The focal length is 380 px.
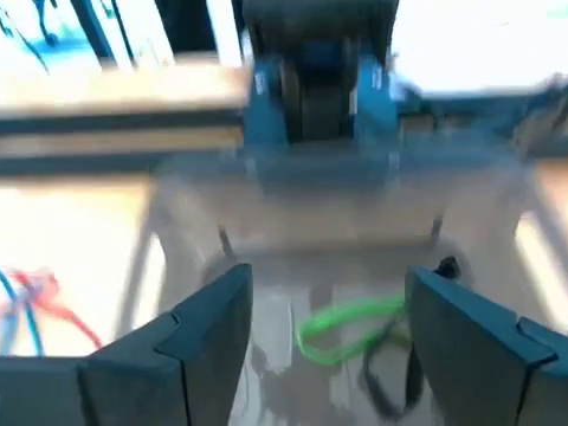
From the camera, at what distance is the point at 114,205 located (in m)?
0.302

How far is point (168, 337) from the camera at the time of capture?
0.064m

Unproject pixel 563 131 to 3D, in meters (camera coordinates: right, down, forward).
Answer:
(0.212, -0.061, 0.288)

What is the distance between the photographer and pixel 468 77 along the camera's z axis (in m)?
0.362

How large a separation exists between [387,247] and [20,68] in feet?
1.499

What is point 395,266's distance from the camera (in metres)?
0.249

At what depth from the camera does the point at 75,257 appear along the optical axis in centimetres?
27.5

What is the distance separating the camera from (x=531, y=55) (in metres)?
0.378

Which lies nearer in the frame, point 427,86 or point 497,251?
point 497,251

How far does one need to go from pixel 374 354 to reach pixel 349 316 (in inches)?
1.02

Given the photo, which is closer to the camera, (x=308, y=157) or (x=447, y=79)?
(x=308, y=157)

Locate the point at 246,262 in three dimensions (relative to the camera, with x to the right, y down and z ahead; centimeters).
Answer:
(-2.5, 3.3, 26.1)

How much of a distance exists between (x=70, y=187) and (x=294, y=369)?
23.7 cm

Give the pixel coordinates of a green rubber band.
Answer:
[343,328]

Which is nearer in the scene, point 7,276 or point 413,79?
point 7,276

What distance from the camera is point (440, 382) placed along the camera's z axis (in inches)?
3.51

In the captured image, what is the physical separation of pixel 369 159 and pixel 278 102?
0.444 feet

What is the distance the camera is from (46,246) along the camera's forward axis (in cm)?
28.3
